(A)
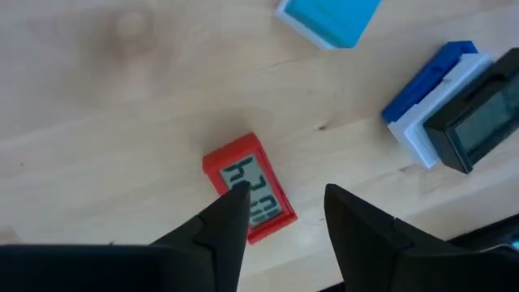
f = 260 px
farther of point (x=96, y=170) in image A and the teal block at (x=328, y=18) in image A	point (x=96, y=170) in image A
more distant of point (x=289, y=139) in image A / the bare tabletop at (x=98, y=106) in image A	point (x=289, y=139) in image A
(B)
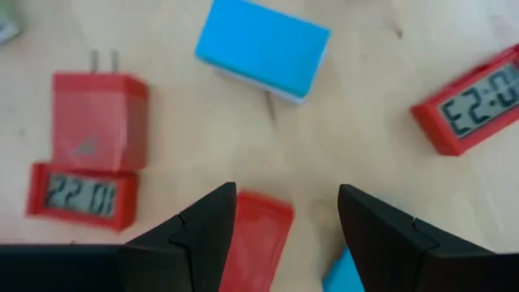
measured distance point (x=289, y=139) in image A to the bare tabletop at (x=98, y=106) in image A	10.9 centimetres
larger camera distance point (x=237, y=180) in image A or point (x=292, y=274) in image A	point (x=292, y=274) in image A
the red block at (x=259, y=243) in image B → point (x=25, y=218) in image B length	16.2 centimetres
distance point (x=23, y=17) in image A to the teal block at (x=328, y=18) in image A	13.6 centimetres
